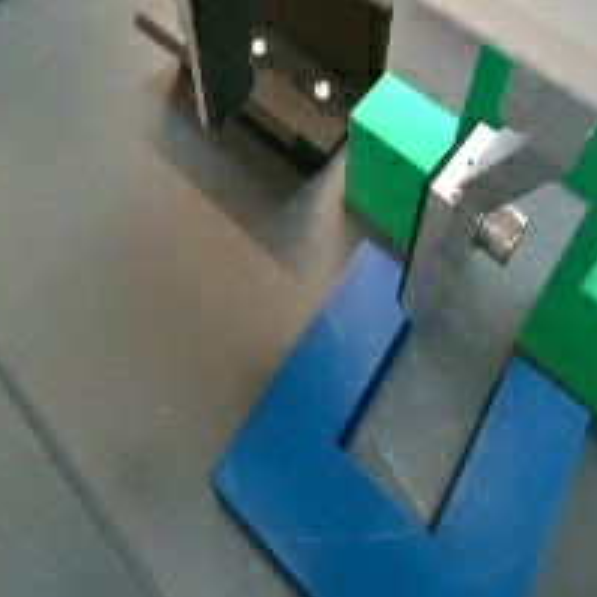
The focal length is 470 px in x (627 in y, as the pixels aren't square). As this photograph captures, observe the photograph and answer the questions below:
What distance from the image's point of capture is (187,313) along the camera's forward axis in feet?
0.747

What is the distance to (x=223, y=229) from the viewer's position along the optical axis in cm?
24.9

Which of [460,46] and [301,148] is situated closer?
[301,148]

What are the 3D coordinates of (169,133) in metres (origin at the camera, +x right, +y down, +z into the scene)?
(-0.078, -0.075, 0.278)

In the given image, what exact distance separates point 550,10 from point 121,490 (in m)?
0.191

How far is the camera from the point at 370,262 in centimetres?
20.2

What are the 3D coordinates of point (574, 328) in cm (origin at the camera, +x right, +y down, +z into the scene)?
(11.2, 0.9, 19.1)

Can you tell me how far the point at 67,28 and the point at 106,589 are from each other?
28.8 cm

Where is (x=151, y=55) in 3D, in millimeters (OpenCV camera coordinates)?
(-99, -123, 309)

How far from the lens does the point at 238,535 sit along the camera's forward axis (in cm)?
18.6

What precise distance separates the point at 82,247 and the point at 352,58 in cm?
17.5

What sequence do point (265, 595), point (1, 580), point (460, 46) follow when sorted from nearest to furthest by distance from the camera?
point (1, 580)
point (265, 595)
point (460, 46)

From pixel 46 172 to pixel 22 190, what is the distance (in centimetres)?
1.5

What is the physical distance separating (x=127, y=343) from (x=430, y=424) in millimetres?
142

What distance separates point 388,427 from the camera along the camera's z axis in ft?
0.670

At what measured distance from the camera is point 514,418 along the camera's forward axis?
17.4 cm

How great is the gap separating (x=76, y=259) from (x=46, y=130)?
0.083 m

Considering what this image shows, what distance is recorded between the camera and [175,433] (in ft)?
0.667

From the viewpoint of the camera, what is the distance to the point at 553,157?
9.3cm

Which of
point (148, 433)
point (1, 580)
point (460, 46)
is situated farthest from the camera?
point (460, 46)

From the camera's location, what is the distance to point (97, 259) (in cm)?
24.1

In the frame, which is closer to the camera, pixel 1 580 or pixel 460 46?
pixel 1 580

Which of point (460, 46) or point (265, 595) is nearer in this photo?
point (265, 595)
